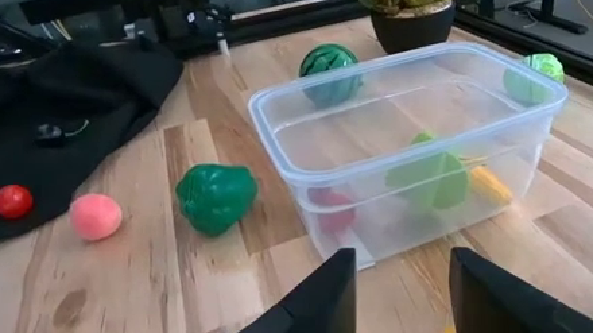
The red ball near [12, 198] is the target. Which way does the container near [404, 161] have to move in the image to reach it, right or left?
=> Left.
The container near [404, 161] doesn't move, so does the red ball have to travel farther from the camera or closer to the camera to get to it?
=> Closer.
